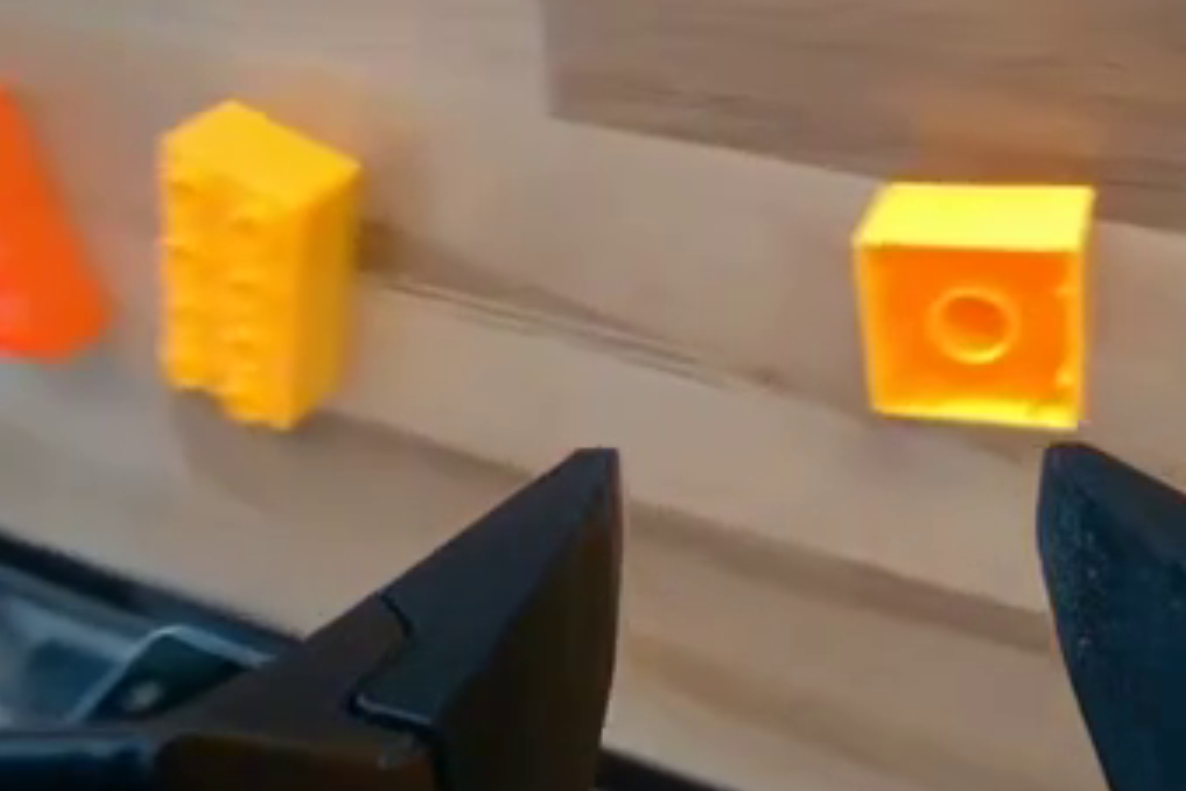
### Which image half, right or left, should the arm drop a lid in so it shares a side with the small square orange single-stud brick at pixel (977, 302)?
(A) left
(B) right
B

### Split the photo with one vertical cut so the small square orange single-stud brick at pixel (977, 302) and the yellow rectangular brick at pixel (253, 260) land in different parts: is the yellow rectangular brick at pixel (253, 260) in the left or right part?
(A) right
(B) left
B

